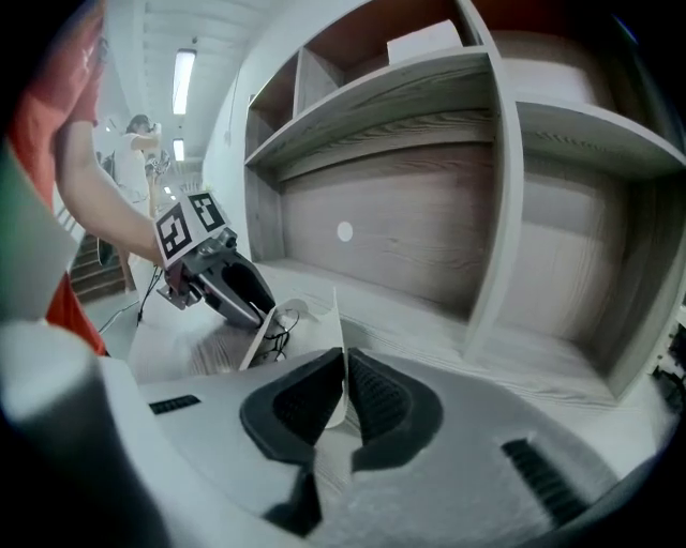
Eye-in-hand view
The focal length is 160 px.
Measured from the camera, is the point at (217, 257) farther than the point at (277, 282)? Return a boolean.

False

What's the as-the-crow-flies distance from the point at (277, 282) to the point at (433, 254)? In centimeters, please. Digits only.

35.4

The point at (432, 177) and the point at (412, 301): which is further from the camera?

point at (412, 301)

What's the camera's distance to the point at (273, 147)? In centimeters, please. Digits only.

33.1

